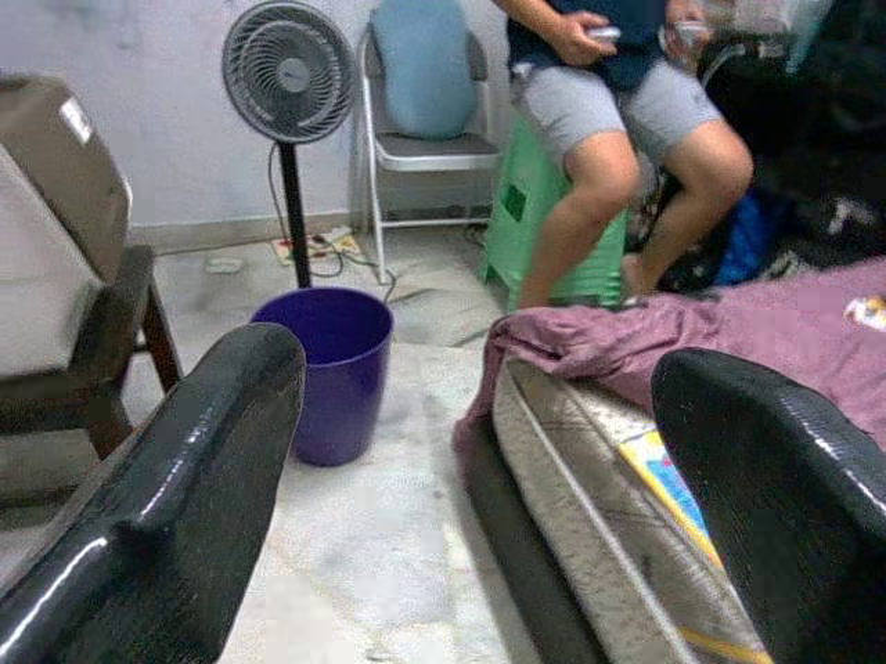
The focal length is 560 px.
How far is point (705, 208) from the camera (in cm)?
120.6
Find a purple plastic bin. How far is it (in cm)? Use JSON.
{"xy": [342, 400], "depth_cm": 96.8}
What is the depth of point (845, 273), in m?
1.030
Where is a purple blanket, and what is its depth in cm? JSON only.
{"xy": [789, 325], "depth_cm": 85.7}
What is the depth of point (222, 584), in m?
0.070
